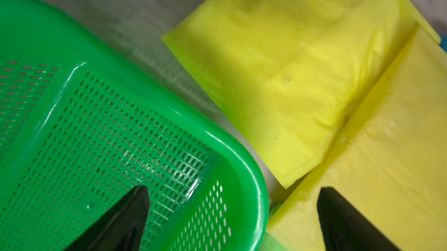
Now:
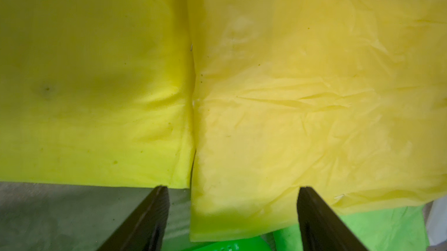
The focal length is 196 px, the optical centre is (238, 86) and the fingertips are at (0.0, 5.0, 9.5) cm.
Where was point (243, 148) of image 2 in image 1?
[347, 189]
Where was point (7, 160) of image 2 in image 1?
[238, 97]
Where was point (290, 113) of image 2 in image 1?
[393, 190]
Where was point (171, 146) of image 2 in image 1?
[308, 153]
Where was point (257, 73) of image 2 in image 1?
[391, 151]
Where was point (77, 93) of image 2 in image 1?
[295, 91]
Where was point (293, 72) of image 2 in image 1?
[410, 166]
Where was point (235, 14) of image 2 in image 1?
[404, 112]
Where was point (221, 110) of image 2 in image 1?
[357, 156]
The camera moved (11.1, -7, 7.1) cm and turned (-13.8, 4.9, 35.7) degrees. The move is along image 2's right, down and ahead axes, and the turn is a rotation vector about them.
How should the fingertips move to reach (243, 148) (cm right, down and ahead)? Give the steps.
In image 1: (347, 189)
Lens distortion: small
Corrected for the turn = (347, 189) rotated by (13.8, -4.9, -35.7) degrees = (344, 66)
Shift in x = 344 − 243 = 101 px
Pixels from centre = 344 − 238 = 106 px
Depth = (focal length × move right − pixels from centre × move ahead) / shift = (196 × 11.1 − 106 × 7.1) / 101 = (2175.6 − 752.6) / 101 = 1423 / 101 = 14.1 cm
Right of the camera ≈ 0.3 cm
Down from the camera ≈ 4.2 cm
From the fingertips = (right, down, depth) − fingertips = (0.3, 4.2, 14.1) − (0.0, 5.0, 9.5) = (0.3, -0.8, 4.6) cm
Between the fingers? no
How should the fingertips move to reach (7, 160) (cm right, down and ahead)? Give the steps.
In image 1: (238, 97)
Lens distortion: small
Corrected for the turn = (238, 97) rotated by (13.8, -4.9, -35.7) degrees = (214, 55)
Shift in x = 214 − 7 = 207 px
Pixels from centre = 214 − 238 = -24 px
Depth = (focal length × move right − pixels from centre × move ahead) / shift = (196 × 11.1 − (-24) × 7.1) / 207 = (2175.6 − (-170.4)) / 207 = 2346 / 207 = 11.3 cm
Right of the camera ≈ -13.4 cm
Down from the camera ≈ 4.1 cm
From the fingertips = (right, down, depth) − fingertips = (-13.4, 4.1, 11.3) − (0.0, 5.0, 9.5) = (-13.4, -0.9, 1.8) cm
Between the fingers? no
